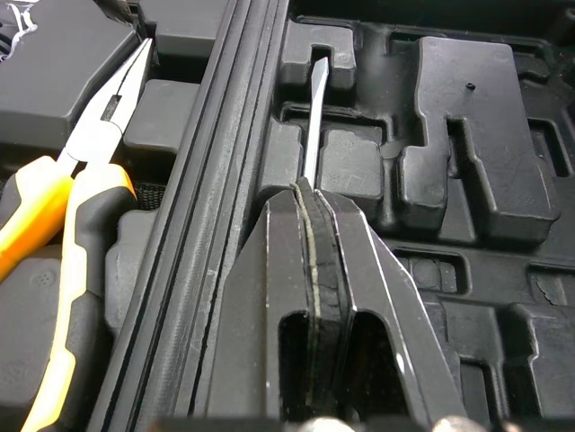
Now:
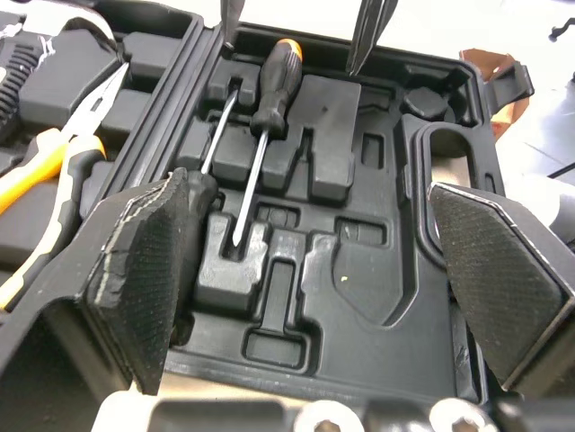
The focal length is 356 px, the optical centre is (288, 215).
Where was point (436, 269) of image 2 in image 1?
out of view
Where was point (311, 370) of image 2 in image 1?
out of view
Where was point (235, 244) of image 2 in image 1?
hidden
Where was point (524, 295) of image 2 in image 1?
on the gripper
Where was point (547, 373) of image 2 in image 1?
out of view
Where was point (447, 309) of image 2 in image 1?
out of view
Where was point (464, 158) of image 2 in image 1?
out of view
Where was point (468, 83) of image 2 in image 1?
out of view
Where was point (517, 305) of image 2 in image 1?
on the gripper
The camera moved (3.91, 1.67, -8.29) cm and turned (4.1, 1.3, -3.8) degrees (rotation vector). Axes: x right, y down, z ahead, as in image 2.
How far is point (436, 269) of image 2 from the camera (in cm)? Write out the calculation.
Same point in image 1: out of view, so can't triangulate
Estimated depth ~ 17.9 cm
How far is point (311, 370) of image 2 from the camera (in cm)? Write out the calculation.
Same point in image 1: out of view, so can't triangulate
Estimated depth ~ 14.8 cm
